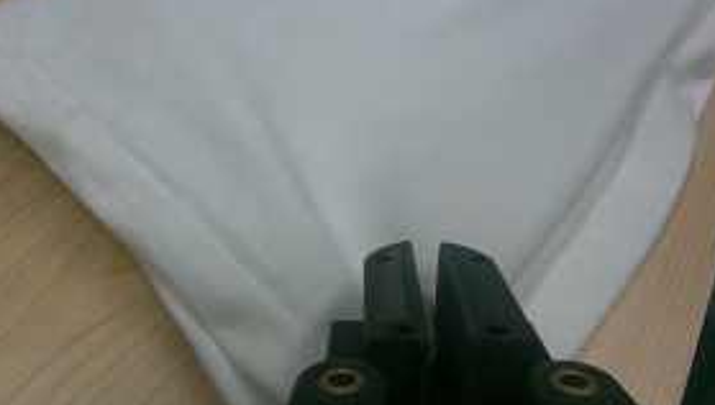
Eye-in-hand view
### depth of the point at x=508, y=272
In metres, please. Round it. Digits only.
0.12

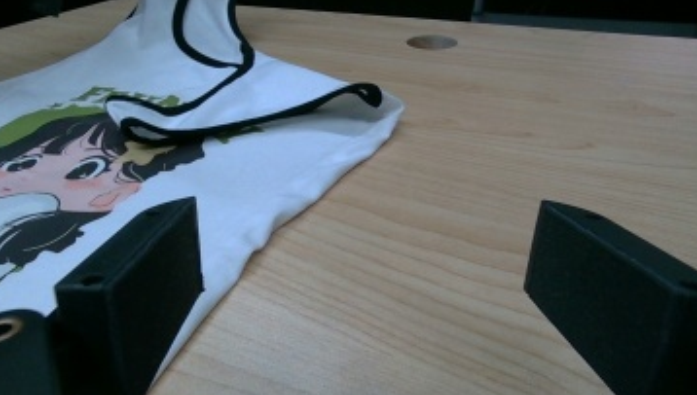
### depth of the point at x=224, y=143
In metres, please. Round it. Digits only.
0.26

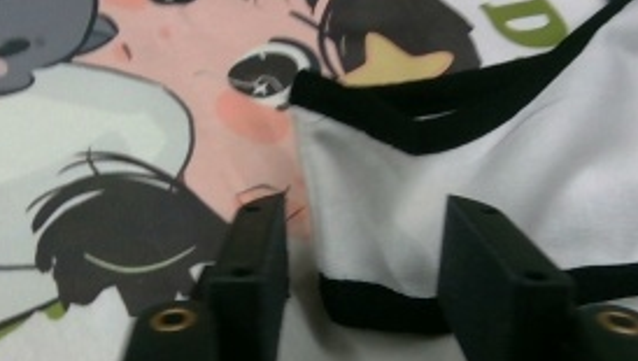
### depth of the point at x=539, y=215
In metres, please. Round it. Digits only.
0.12

